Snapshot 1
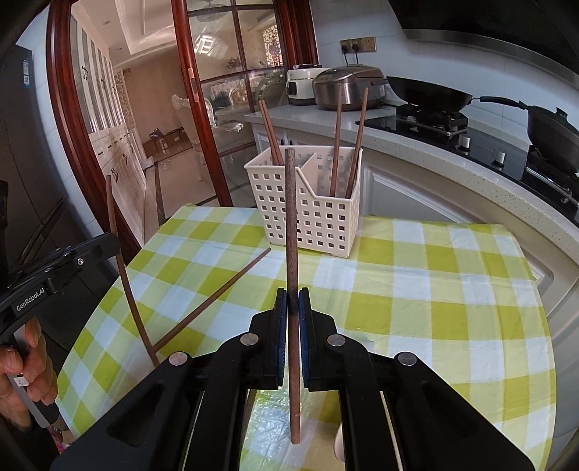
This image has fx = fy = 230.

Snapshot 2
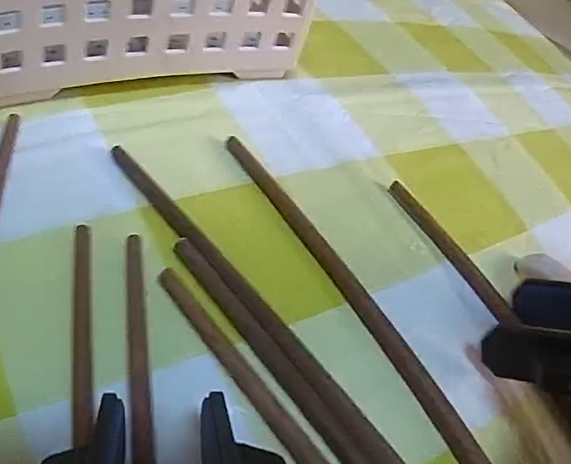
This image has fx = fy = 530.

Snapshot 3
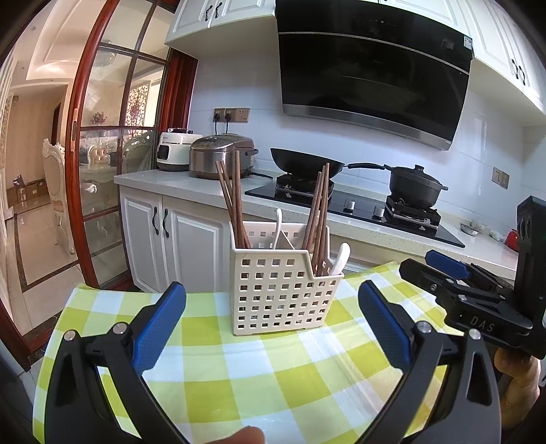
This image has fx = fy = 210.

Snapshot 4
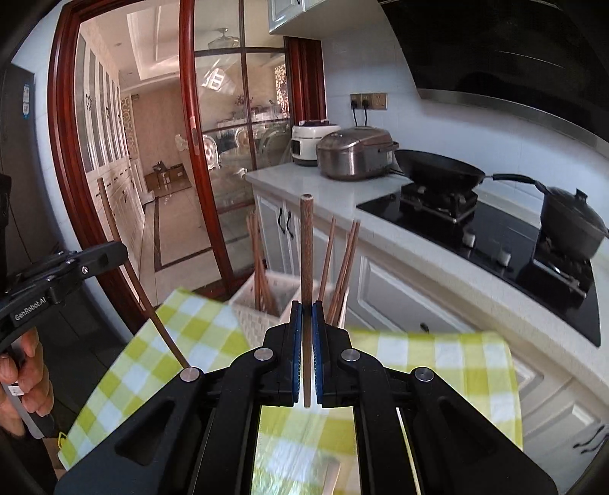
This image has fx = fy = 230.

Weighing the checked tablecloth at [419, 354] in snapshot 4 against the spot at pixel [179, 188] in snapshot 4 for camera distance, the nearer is the checked tablecloth at [419, 354] in snapshot 4.
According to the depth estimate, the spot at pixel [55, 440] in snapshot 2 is 12 cm from the camera.
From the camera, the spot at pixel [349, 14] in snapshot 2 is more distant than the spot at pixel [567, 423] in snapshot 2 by 16 cm.
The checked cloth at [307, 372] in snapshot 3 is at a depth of 22 cm.
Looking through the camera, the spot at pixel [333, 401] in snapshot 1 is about 19 cm away.
